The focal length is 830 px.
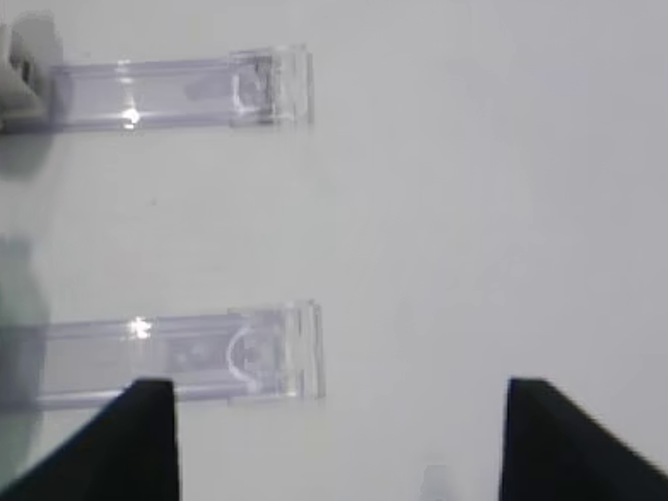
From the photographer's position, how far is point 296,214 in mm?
360

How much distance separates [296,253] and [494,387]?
0.098 metres

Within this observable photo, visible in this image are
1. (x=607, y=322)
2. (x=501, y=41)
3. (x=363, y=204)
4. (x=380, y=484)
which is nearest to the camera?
(x=380, y=484)

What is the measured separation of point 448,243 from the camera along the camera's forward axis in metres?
0.353

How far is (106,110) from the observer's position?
384 millimetres

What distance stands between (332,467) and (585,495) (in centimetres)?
23.8

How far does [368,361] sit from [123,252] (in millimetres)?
114

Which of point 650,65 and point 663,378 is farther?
point 650,65

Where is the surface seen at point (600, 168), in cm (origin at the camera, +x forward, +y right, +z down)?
(36.5, 11.7, -3.6)

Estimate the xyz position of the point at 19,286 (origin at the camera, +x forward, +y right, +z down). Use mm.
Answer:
(350, -131, 15)

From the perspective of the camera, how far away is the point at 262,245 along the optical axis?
13.97 inches

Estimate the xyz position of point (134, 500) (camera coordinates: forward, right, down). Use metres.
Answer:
(0.098, -0.024, 0.029)

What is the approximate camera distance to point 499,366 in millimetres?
331

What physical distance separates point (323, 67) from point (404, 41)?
0.132 ft

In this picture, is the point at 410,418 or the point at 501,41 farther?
the point at 501,41

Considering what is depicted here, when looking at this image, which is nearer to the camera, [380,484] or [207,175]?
[380,484]

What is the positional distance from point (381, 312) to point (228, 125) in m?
0.113

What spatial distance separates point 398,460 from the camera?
31.7 cm

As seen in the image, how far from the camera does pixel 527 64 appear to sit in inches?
15.25

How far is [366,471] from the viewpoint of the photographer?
0.316 metres

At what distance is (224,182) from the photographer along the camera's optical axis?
36.7 centimetres

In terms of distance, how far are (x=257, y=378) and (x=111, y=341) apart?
62mm

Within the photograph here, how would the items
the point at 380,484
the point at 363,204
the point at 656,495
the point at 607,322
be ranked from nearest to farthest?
1. the point at 656,495
2. the point at 380,484
3. the point at 607,322
4. the point at 363,204
